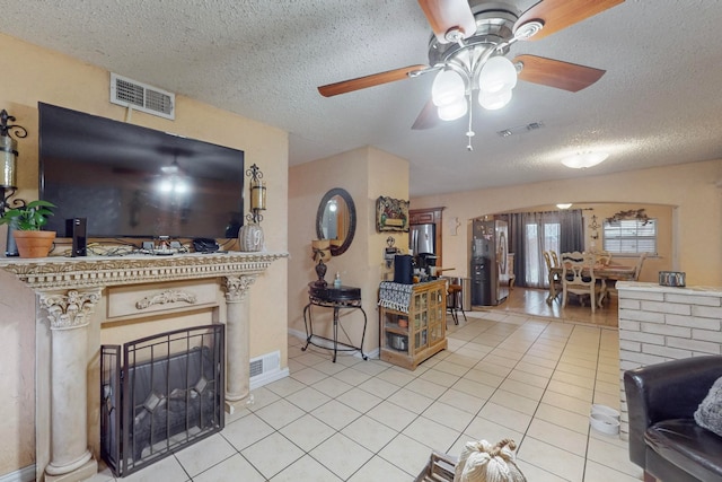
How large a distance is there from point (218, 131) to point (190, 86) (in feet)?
1.29

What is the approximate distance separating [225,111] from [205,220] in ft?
3.17

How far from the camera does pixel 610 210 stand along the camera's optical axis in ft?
23.6

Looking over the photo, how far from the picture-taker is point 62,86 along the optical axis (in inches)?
67.1

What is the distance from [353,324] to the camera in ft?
11.3

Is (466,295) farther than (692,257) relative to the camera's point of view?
Yes

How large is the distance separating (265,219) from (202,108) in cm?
101

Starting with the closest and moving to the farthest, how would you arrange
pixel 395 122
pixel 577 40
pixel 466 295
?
pixel 577 40, pixel 395 122, pixel 466 295

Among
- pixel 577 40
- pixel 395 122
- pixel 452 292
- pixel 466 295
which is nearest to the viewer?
pixel 577 40

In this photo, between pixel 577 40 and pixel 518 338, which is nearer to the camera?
pixel 577 40

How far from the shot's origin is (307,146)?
3291 millimetres

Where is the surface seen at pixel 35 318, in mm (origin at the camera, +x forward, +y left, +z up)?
(1603, 1814, -434)

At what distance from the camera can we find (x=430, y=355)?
3299 millimetres

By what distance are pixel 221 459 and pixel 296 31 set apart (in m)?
2.49

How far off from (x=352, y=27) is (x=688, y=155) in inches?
176

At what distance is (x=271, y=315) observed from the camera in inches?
109

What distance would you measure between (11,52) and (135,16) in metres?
0.80

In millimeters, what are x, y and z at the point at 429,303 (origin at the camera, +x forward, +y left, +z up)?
(3328, -790, -718)

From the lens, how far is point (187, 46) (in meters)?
1.63

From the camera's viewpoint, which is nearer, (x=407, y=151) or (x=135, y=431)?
(x=135, y=431)

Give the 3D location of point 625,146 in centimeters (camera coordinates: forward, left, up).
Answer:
(317, -292, 105)

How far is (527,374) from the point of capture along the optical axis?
2.95 meters

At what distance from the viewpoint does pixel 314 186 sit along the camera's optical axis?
12.7 feet
